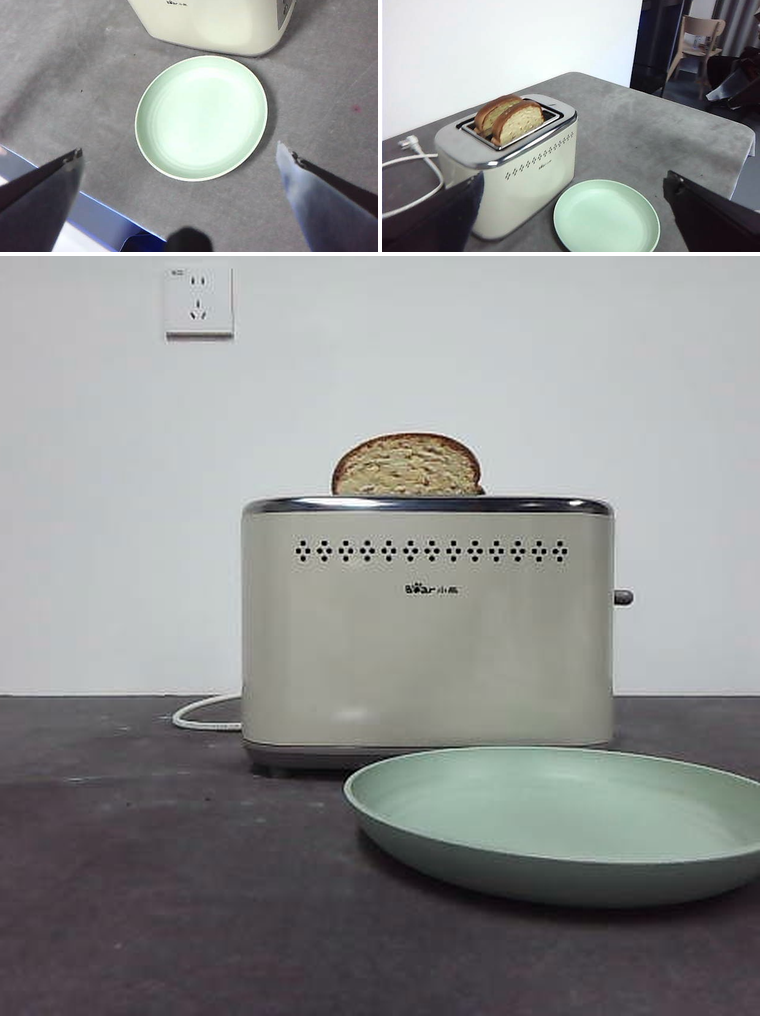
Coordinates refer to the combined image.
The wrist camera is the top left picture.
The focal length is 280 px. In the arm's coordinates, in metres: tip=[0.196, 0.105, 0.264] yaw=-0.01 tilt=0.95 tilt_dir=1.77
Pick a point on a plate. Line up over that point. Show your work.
Plate: at (200, 116)
Where the gripper would land: (239, 227)
Offset right in the picture ~ -0.042 m
Offset up in the picture ~ 0.154 m
Picture right, in the arm's axes = (cos(yaw), sin(yaw)) = (cos(-0.01), sin(-0.01)) = (1.000, -0.010)
Picture up, in the arm's axes = (-sin(yaw), cos(yaw)) = (0.010, 1.000)
Move = offset right * picture right + offset up * picture up = -0.042 * (1.000, -0.010) + 0.154 * (0.010, 1.000) = (-0.040, 0.154) m
Goal = tip + move = (0.196, 0.105) + (-0.040, 0.154) = (0.156, 0.259) m
Length of the move = sqrt((-0.040)**2 + 0.154**2) = 0.159 m
Lined up to begin with (within 0.02 m)? 0.159 >= 0.02, so no
